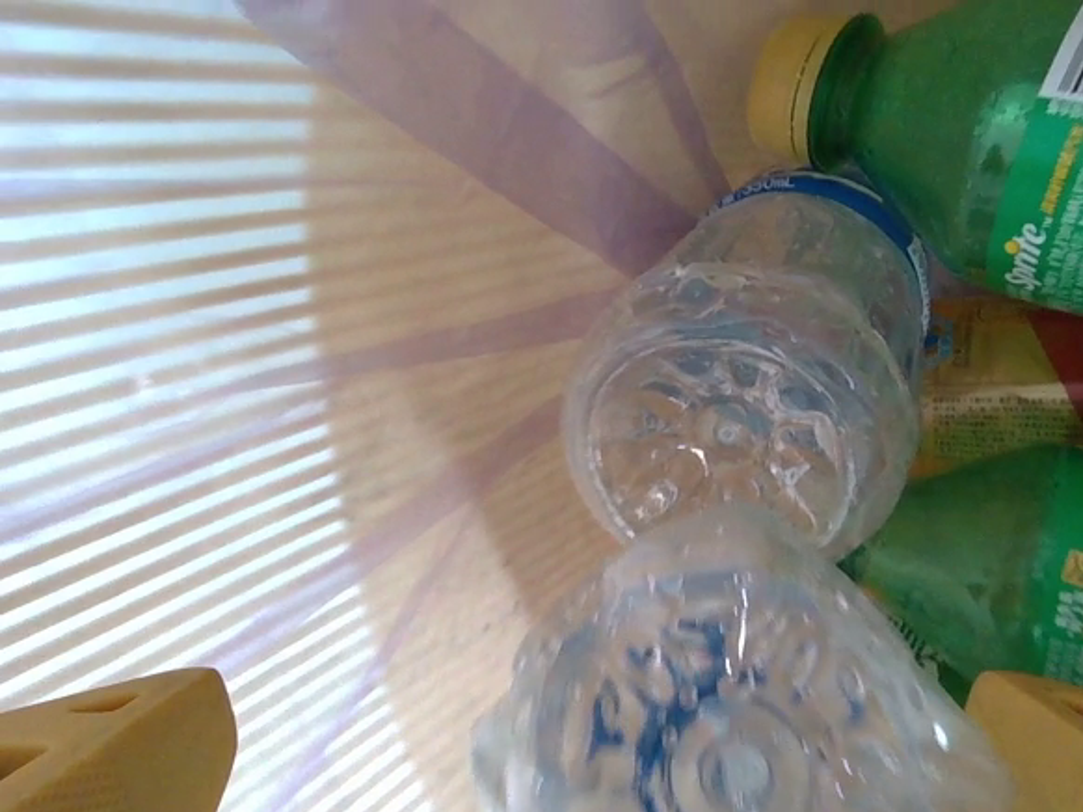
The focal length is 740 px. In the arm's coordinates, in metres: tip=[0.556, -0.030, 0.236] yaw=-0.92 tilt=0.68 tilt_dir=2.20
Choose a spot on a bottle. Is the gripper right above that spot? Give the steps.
Bottle: at (1024, 125)
Spot straight below the gripper: (946, 383)
Offset right in the picture: about 0.015 m
Offset up in the picture: about 0.065 m
Picture right, in the arm's axes = (cos(yaw), sin(yaw)) = (cos(-0.92), sin(-0.92)) = (0.606, -0.796)
Picture up, in the arm's axes = (-sin(yaw), cos(yaw)) = (0.796, 0.606)
Move = offset right * picture right + offset up * picture up = 0.015 * (0.606, -0.796) + 0.065 * (0.796, 0.606) = (0.061, 0.027) m
Goal = tip + move = (0.556, -0.030) + (0.061, 0.027) = (0.617, -0.003) m
Distance to move = sqrt(0.061^2 + 0.027^2) = 0.067 m
Lined up (within 0.02 m)? 0.067 >= 0.02, so no
